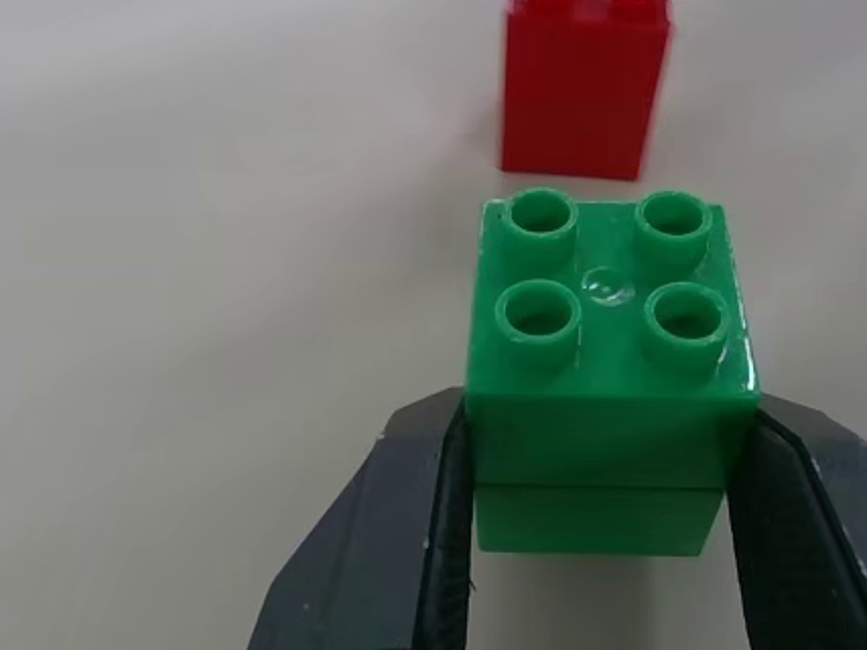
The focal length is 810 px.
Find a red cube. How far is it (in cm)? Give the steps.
Pixel: (589, 25)
Edges: (507, 46), (665, 53)
Size in pixels = √((665 - 507)² + (53 - 46)²) = 158 px
Physical size ≈ 3.0 cm
Distance from the camera = focal length × physical size / size in pixels = 810 × 3.0 / 158 = 15.4 cm
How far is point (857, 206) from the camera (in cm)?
17.0
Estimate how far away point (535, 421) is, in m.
0.091
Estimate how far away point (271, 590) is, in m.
0.065
